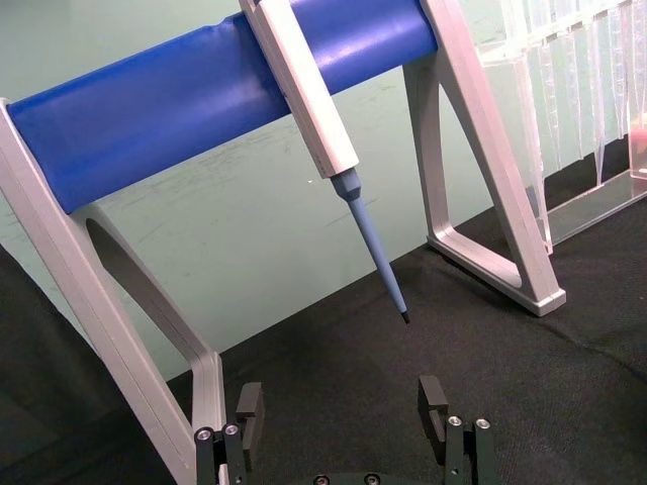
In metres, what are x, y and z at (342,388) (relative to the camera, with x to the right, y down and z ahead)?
(0.013, 0.120, 0.315)

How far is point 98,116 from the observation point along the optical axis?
0.237 meters

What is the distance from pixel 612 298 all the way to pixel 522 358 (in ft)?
0.269

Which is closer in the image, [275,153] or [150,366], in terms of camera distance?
[150,366]

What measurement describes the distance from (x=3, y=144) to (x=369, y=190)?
58.8 cm

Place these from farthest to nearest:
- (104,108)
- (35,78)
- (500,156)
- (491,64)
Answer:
(35,78), (491,64), (500,156), (104,108)

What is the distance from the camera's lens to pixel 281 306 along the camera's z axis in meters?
0.763

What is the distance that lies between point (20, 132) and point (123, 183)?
0.063 m

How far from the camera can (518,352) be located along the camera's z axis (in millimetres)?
280

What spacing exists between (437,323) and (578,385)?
0.375 ft

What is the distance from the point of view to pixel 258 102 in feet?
0.822

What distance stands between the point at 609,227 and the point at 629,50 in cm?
16.1

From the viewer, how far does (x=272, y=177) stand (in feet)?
2.236

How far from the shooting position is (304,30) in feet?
0.823

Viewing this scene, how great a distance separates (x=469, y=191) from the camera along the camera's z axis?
82.2 cm

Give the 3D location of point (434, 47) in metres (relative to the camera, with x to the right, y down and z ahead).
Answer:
(0.073, -0.126, 0.265)

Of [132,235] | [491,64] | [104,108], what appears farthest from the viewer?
[132,235]

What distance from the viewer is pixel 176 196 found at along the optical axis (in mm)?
639

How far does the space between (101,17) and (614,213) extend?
2.178ft

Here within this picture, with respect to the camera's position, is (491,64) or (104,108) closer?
(104,108)

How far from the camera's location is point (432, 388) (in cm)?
16.8

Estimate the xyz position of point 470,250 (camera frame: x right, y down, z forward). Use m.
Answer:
(0.141, 0.013, 0.385)

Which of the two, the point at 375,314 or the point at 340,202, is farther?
the point at 340,202
